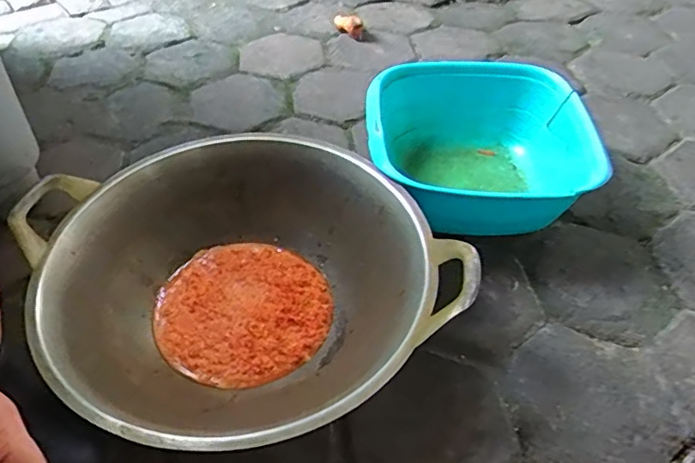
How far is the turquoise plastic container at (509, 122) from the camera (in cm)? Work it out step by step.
Edge pixels: (368, 151), (607, 151)
Actual size ≈ 36.6 cm
Size in pixels = 607 - 368 = 239 px
Focal length ≈ 570 px
Distance = focal length · actual size / size in pixels = 570 · 36.6 / 239 = 87.3 cm
